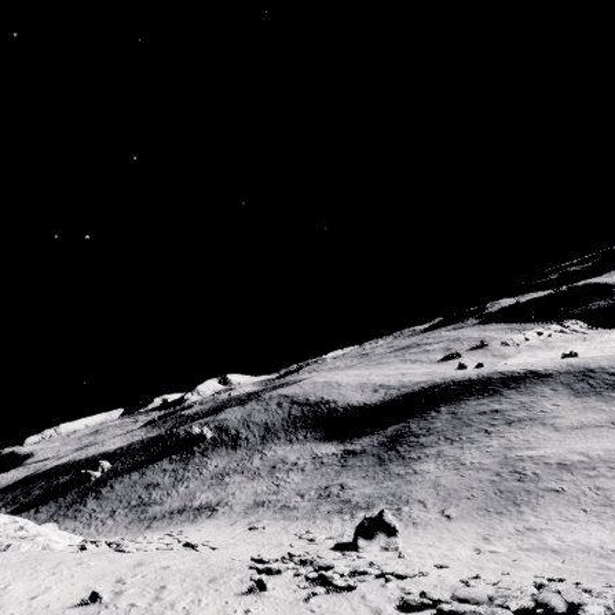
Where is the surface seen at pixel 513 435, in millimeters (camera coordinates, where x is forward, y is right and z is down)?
(48560, 24134, 15182)

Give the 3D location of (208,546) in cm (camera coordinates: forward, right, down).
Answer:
(3260, -706, 1779)

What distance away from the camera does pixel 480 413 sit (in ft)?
203

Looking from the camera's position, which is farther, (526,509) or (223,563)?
(526,509)

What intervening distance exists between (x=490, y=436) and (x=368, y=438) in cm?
2876

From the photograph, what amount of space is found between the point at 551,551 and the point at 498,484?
13.1m

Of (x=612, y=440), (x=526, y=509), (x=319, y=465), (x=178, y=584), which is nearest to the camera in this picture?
(x=178, y=584)

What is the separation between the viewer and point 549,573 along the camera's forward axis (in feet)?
60.9

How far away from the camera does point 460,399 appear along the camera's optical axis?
73.3 metres

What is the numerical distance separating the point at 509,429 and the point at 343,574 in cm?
3937

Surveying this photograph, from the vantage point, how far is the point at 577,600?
12.9 meters

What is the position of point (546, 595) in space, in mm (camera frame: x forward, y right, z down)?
(13855, 8124, 9805)

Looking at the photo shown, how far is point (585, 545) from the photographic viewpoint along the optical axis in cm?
2173

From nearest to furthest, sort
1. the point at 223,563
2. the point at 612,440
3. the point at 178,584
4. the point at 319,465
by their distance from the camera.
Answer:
the point at 178,584, the point at 223,563, the point at 612,440, the point at 319,465

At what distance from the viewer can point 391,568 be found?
1934 centimetres

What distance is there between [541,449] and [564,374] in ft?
109

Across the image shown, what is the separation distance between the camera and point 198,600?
18.0 metres

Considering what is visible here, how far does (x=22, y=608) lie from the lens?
18.7 m

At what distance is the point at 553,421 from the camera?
165ft

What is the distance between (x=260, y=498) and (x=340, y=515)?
23.2m

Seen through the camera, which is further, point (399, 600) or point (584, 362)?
point (584, 362)

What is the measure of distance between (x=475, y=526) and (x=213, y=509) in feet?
140

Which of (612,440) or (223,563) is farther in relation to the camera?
(612,440)
